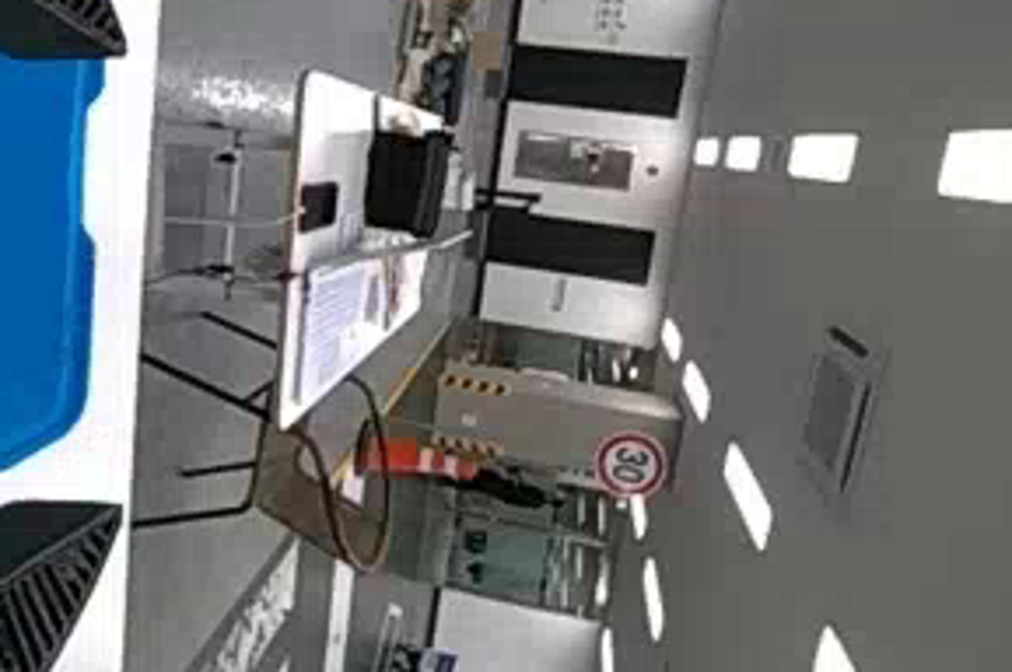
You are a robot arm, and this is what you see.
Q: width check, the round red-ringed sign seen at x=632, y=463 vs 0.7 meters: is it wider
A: Nope.
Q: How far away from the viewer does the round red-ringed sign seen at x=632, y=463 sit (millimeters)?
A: 4925 millimeters.
